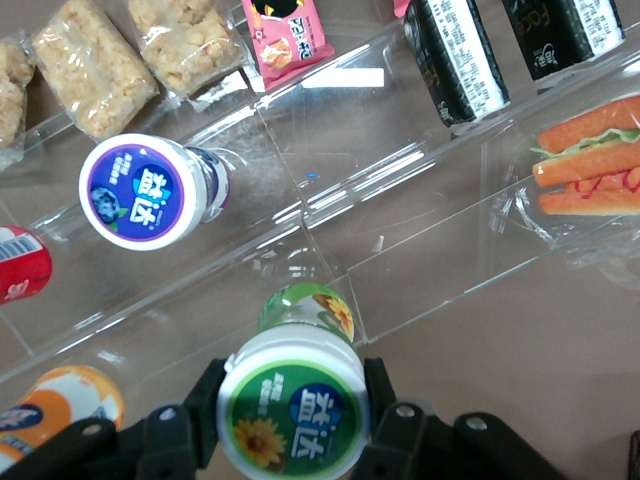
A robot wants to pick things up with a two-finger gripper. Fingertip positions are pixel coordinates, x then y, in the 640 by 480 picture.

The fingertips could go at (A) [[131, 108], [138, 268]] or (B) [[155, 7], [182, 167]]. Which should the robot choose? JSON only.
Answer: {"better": "A", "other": "finger_hits_object"}

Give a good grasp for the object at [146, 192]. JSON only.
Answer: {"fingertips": [[151, 119], [175, 258]]}

